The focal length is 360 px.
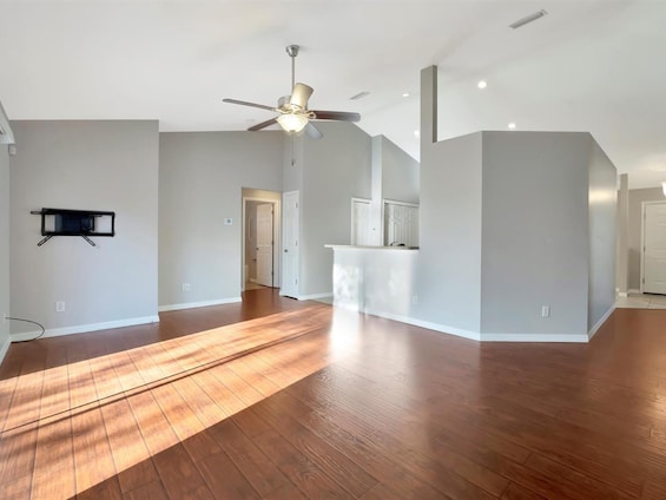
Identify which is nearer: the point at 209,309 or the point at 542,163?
the point at 542,163

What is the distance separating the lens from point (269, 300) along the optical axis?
688 centimetres

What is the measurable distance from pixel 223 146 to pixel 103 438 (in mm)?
5147

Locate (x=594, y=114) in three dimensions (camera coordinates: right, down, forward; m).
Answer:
(3.92, -2.02, 5.20)

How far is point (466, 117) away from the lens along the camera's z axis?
6.16 m

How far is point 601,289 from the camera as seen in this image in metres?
4.94

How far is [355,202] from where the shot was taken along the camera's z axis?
7.77 metres

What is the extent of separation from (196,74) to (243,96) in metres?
0.84

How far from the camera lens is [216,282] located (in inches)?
252

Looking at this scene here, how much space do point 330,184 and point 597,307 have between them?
4.89 m

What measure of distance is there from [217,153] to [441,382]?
17.3 feet

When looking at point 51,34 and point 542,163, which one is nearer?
point 51,34

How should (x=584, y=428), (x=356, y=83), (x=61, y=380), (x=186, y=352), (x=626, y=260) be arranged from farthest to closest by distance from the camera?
(x=626, y=260)
(x=356, y=83)
(x=186, y=352)
(x=61, y=380)
(x=584, y=428)

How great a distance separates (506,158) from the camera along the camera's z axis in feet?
13.6

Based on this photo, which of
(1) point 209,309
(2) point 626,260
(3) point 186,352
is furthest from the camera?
(2) point 626,260

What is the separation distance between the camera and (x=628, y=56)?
3911 mm

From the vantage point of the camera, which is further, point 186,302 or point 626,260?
point 626,260

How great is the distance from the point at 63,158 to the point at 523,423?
532 centimetres

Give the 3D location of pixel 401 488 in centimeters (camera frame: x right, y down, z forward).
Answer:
(33, 115, 171)

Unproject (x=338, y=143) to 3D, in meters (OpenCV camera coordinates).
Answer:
(0.13, -2.20, 7.37)

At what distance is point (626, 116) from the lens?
16.6 ft

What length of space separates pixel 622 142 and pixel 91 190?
8.00 metres

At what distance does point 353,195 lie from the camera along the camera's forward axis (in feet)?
25.3
